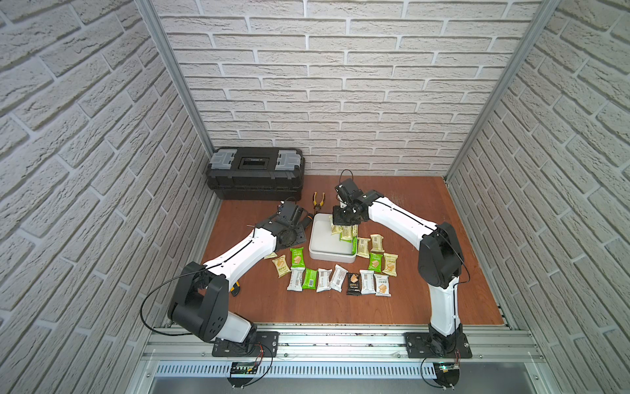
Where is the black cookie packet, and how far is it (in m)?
(354, 280), 0.875 m
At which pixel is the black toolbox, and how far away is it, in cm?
(266, 174), 100.7 cm
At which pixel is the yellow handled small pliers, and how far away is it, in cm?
(317, 209), 109.2 cm
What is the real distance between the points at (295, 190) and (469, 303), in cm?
78.6
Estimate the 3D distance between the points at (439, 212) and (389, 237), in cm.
28.5
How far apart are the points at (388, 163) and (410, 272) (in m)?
0.56
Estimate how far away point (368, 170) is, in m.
1.25
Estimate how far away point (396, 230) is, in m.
0.61
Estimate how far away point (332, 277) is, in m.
0.89
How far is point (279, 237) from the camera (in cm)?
61.6
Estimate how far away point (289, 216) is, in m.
0.69
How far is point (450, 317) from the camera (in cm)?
61.3
